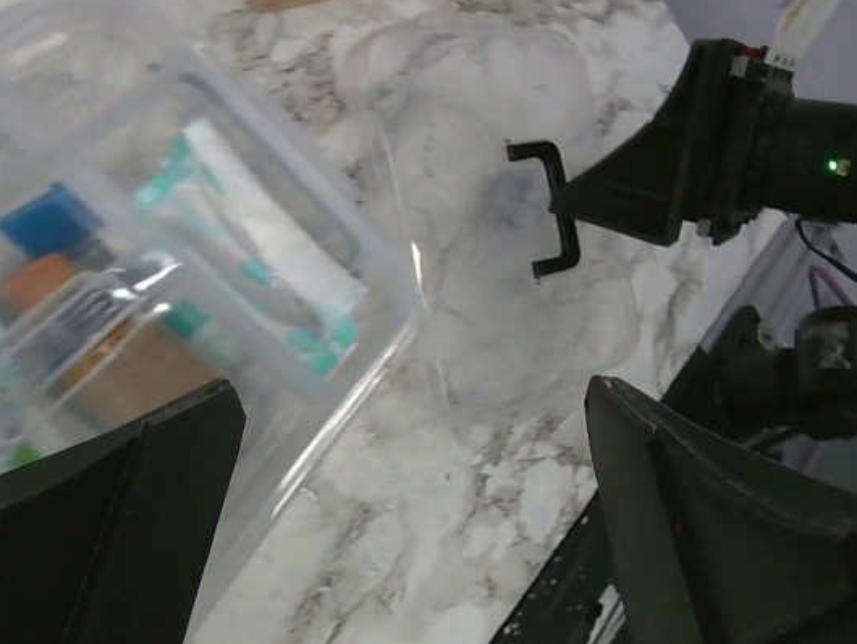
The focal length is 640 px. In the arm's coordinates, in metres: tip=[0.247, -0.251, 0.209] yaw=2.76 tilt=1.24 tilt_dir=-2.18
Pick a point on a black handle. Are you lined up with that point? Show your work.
Black handle: at (542, 149)
Going straight down, the gripper lands at: (285, 428)
Error right in the picture ≈ 0.156 m
Error up in the picture ≈ 0.175 m
Picture right, in the arm's axes = (cos(yaw), sin(yaw)) = (cos(2.76), sin(2.76)) = (-0.928, 0.372)
Picture up, in the arm's axes = (-sin(yaw), cos(yaw)) = (-0.372, -0.928)
Move = error right × picture right + error up × picture up = 0.156 × (-0.928, 0.372) + 0.175 × (-0.372, -0.928) = (-0.210, -0.104) m
Goal = tip + move = (0.247, -0.251) + (-0.210, -0.104) = (0.037, -0.355) m
Length of the move = √((-0.210)² + (-0.104)²) = 0.234 m
Lined up (within 0.02 m)? 0.234 ≥ 0.02, so no
